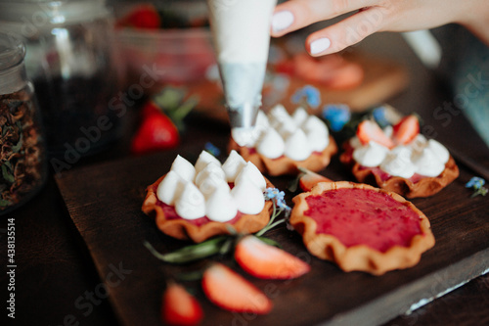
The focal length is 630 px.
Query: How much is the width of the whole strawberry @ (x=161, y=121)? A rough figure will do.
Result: 0.04 m
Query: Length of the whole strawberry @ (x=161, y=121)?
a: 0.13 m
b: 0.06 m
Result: b
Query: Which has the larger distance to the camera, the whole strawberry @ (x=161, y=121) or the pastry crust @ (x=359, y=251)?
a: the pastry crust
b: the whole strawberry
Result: b
